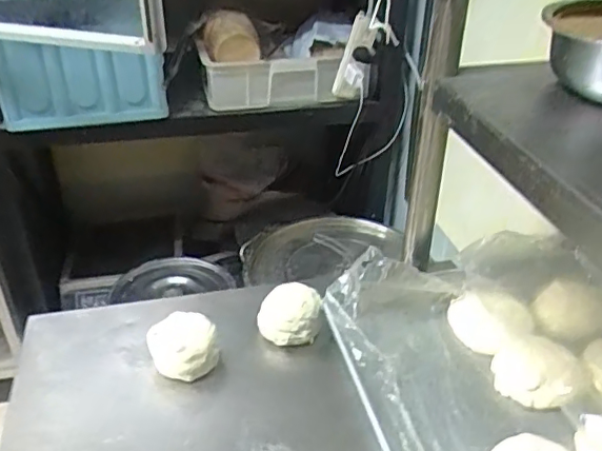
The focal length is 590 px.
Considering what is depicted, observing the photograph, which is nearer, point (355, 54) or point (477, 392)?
point (477, 392)

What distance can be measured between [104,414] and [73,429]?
3.5cm

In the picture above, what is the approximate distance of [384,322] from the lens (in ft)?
2.357

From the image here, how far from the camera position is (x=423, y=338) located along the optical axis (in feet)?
2.402

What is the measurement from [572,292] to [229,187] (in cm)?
137.8

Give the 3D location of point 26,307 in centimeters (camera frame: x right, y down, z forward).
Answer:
(-71.2, 21.2, 153.4)

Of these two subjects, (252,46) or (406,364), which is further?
(252,46)

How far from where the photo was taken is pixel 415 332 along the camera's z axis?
74.4cm

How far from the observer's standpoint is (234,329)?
0.738 m

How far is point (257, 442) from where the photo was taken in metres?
0.604

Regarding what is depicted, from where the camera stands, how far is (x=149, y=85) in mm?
1370

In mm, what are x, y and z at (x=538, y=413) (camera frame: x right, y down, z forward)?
(255, 202, 634)

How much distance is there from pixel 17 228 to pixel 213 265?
1.707 feet

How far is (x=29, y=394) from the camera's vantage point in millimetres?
665

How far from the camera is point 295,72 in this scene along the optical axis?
1.378 meters

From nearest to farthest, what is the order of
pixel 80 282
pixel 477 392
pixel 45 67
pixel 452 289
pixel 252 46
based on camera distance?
pixel 477 392 < pixel 452 289 < pixel 45 67 < pixel 252 46 < pixel 80 282

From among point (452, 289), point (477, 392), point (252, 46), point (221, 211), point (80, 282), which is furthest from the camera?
point (221, 211)

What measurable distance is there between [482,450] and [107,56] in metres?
1.117

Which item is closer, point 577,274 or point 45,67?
point 577,274

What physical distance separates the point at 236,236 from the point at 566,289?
128.1 cm

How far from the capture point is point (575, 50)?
600 millimetres

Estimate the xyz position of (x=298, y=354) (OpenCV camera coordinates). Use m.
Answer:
(-0.003, 0.160, 0.734)

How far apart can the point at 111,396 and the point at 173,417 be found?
0.079 m
